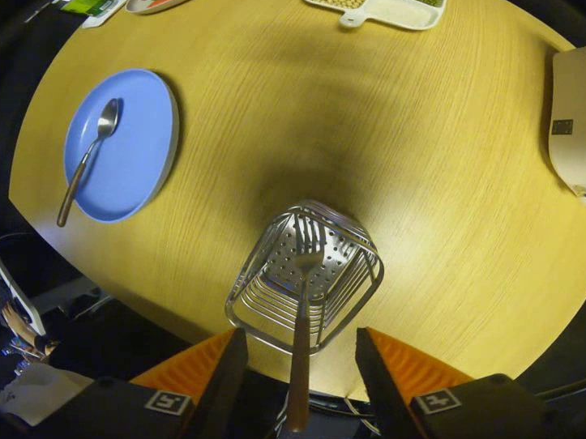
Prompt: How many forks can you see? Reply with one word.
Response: One

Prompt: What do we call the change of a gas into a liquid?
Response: Condensation

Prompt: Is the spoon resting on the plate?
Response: Yes, the spoon is lying on the plate, with its handle sticking out over the edge.

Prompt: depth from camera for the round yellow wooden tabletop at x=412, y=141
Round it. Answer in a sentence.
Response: The distance from the camera to the round yellow wooden tabletop at x=412, y=141 is 8 inches.

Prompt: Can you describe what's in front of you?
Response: I'm looking down at a yellowish wooden table with a few kitchen items on it, including a plate with cutlery and a metal wire basket. There is a brown cardboard-like object at the right edge and part of a white divided dish at the top. My two gripper fingers, with orange inner parts, reach in from the bottom.

